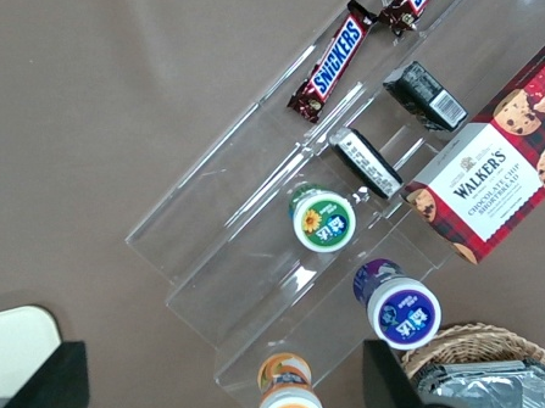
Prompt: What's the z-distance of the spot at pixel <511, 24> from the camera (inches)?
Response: approx. 22.0 in

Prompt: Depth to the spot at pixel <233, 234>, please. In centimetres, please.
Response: approx. 58.1 cm

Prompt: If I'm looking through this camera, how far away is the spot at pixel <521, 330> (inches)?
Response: approx. 24.8 in

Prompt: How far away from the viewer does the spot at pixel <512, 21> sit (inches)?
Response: approx. 22.0 in

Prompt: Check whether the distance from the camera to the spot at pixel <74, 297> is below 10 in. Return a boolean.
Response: false

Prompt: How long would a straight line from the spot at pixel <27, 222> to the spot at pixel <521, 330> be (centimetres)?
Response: approx. 62.2 cm

